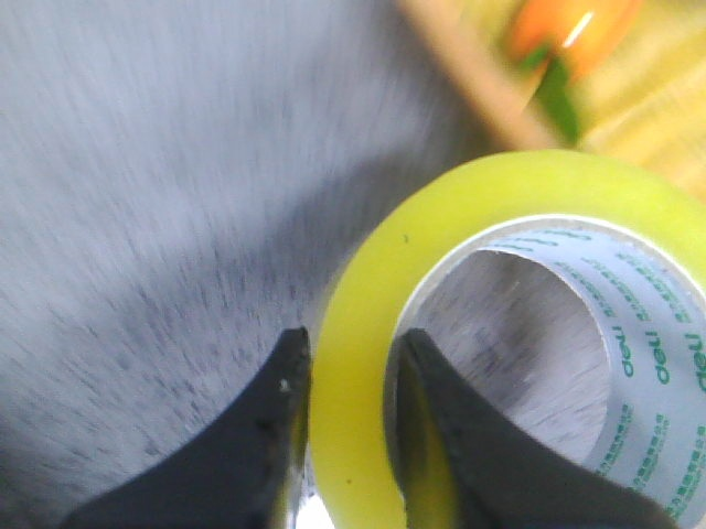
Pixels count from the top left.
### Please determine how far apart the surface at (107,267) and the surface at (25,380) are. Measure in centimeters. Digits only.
5.1

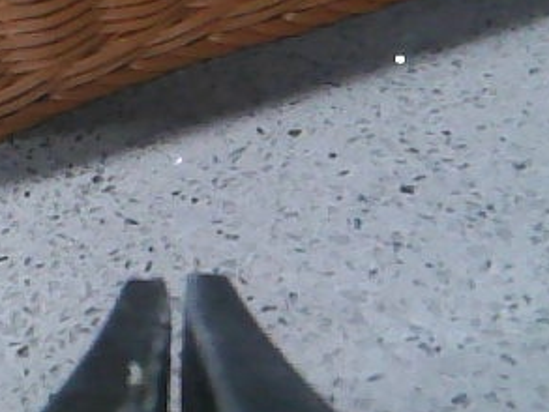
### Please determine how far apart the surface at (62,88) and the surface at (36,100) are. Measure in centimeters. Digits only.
0.7

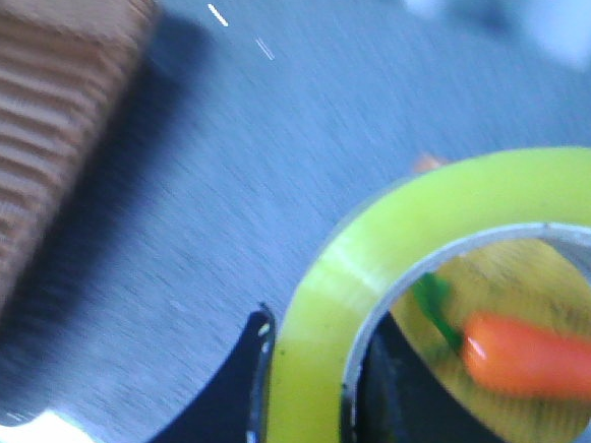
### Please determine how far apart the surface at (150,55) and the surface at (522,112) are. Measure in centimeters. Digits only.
33.3

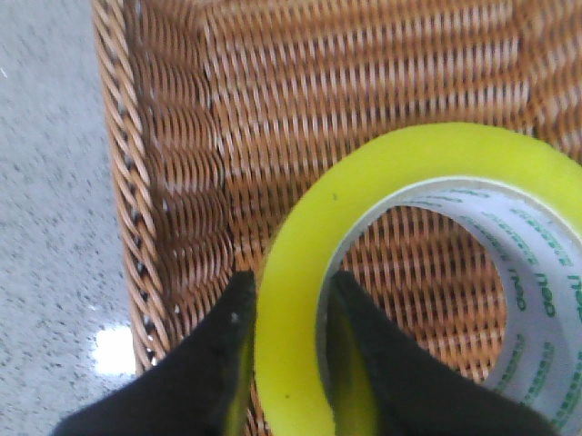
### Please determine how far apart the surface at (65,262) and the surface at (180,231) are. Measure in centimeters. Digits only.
8.9

